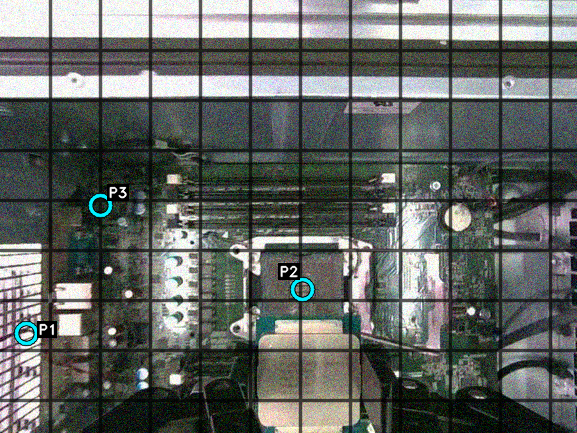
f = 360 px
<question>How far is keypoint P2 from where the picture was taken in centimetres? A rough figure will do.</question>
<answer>26 centimetres.</answer>
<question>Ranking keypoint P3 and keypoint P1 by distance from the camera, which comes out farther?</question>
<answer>Keypoint P3.</answer>
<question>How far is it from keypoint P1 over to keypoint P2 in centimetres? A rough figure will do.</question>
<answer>17 centimetres.</answer>
